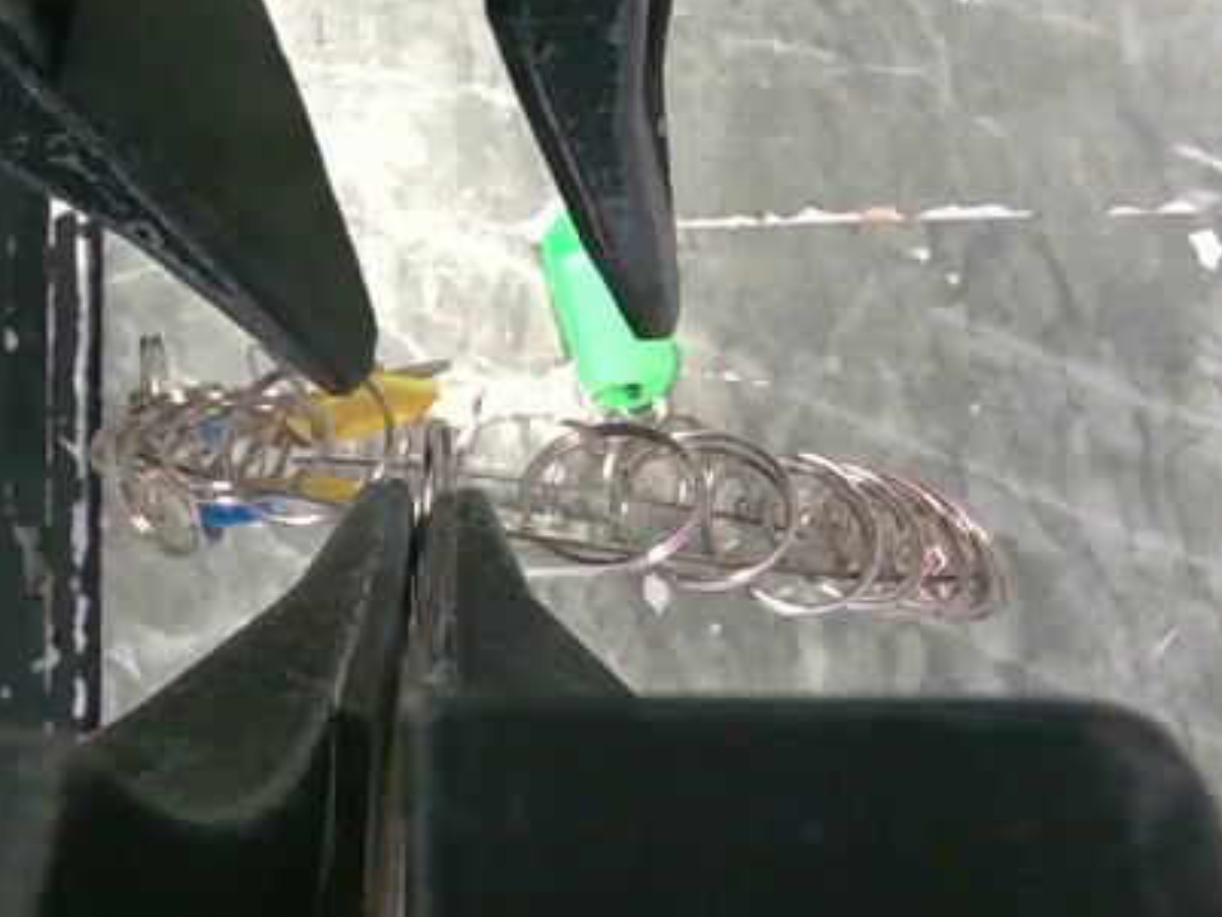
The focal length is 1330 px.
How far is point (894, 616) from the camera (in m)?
0.292
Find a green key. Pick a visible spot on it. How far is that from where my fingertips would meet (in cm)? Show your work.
Where the fingertips would meet: pixel (429, 517), depth ~ 14.9 cm
Green key: pixel (614, 388), depth ~ 30.1 cm
Forward = object depth - fingertip depth = 30.1 - 14.9 = 15.2 cm
Right of the fingertips ~ 3.6 cm
Down from the fingertips ~ -1.0 cm
Distance = sqrt(forward**2 + right**2 + down**2) = sqrt(15.2**2 + 3.6**2 + (-1.0)**2) = 15.7 cm
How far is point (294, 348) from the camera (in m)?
0.145
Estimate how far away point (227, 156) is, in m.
0.134
